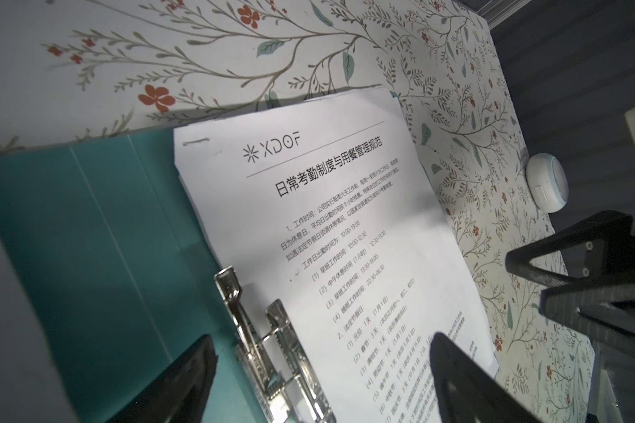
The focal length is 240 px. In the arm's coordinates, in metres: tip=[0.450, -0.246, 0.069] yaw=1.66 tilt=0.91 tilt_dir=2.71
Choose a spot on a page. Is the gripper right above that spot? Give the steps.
Page: at (318, 209)
Going straight down, the gripper lands at: (277, 332)
Gap right in the picture ≈ 0.027 m
Gap up in the picture ≈ 0.071 m
Picture right, in the arm's axes = (cos(yaw), sin(yaw)) = (cos(1.66), sin(1.66)) = (-0.089, 0.996)
Picture up, in the arm's axes = (-sin(yaw), cos(yaw)) = (-0.996, -0.089)
Move = gap right * picture right + gap up * picture up = 0.027 * (-0.089, 0.996) + 0.071 * (-0.996, -0.089) = (-0.073, 0.021) m
Goal = tip + move = (0.450, -0.246) + (-0.073, 0.021) = (0.377, -0.225) m
Distance to move = sqrt((-0.073)^2 + 0.021^2) = 0.076 m
Lined up (within 0.02 m)? 0.076 >= 0.02, so no
